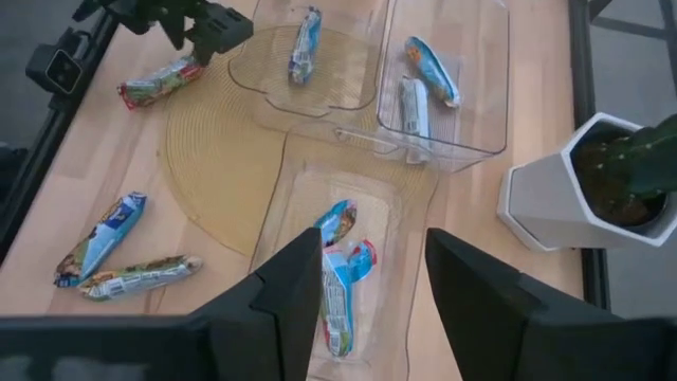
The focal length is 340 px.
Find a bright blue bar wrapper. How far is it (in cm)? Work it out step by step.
Location: (88, 255)
Endpoints: (91, 231), (111, 250)
Size in the image = sqrt((111 - 91)^2 + (250 - 231)^2) = 28 px
True size: about 3.0 cm
Distance = focal length * true size / size in the image = 340 * 3.0 / 28 = 36.4 cm
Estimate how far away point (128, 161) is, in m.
0.446
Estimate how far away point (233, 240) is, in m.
0.428
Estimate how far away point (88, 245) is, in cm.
38.3
